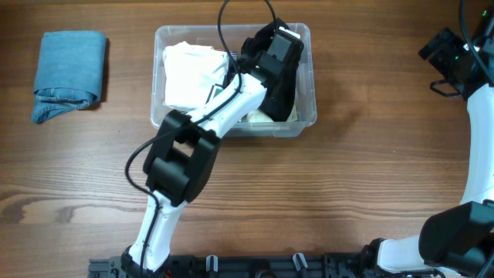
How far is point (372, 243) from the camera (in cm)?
73.3
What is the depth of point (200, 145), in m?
0.512
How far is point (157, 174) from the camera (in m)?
0.546
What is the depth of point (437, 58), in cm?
66.4
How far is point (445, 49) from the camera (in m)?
0.656
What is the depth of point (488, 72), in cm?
48.2
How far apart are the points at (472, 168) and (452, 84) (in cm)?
26.3
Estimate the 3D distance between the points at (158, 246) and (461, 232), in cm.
47.5
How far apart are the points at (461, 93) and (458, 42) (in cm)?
9.7
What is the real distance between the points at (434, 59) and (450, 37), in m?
0.051
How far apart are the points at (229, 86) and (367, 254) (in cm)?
43.1
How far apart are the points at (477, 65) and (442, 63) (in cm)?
17.1
